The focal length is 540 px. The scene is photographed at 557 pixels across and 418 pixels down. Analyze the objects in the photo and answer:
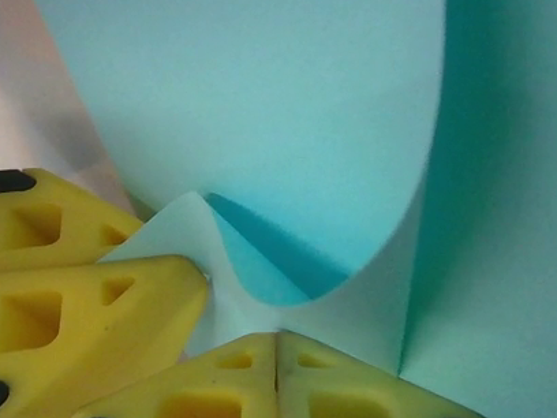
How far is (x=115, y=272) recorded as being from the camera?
0.311ft

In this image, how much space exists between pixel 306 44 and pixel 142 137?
0.052 meters

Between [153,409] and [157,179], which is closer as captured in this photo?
[153,409]

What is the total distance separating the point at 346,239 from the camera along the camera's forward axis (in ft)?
0.232

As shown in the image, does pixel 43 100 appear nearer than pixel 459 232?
No

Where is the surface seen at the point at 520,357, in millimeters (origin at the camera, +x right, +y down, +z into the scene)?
(25, 15, 57)

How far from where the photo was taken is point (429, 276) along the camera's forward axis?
0.202 ft

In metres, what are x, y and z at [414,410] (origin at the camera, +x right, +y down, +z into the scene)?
(0.017, 0.025, 0.068)

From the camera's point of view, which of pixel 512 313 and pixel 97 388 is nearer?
pixel 512 313

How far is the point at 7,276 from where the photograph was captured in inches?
3.63

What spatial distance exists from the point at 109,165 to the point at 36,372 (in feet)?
0.174

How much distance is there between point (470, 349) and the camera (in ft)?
0.204

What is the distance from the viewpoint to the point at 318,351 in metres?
0.084

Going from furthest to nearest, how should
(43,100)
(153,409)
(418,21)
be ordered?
(43,100) → (153,409) → (418,21)

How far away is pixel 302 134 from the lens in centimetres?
6.7

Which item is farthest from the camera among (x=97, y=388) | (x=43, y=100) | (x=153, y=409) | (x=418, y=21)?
(x=43, y=100)

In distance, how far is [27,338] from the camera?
0.304 ft

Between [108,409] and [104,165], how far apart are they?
0.071 metres

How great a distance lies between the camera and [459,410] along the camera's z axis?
6.8 cm

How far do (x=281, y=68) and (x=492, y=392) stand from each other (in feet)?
0.147

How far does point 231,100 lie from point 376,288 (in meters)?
0.032

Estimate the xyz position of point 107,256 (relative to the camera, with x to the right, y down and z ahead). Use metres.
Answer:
(-0.031, 0.008, 0.097)

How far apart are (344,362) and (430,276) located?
25 millimetres
